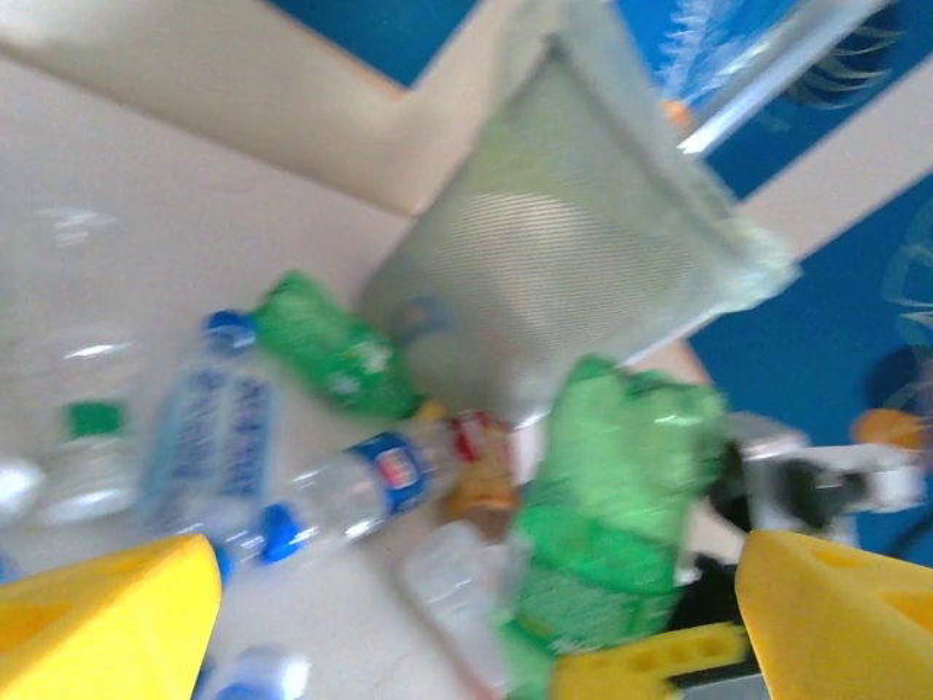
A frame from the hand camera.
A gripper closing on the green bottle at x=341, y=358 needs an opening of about 6.1 centimetres.
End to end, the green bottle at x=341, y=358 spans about 13.7 centimetres.
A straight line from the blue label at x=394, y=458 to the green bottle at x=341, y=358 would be 8.6 centimetres long.
